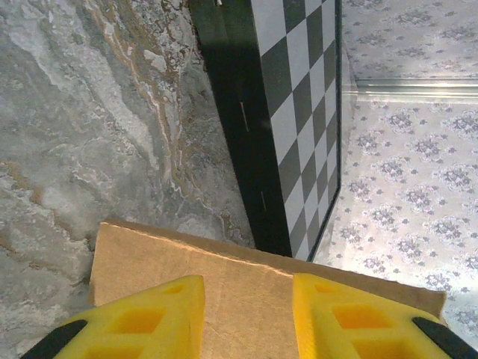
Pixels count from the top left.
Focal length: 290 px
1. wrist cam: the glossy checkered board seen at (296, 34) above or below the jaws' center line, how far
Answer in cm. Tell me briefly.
7.6 centimeters up.
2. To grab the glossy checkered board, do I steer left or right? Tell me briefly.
Hmm, right.
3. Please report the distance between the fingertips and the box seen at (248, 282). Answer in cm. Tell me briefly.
About 1.6 centimeters from the box.
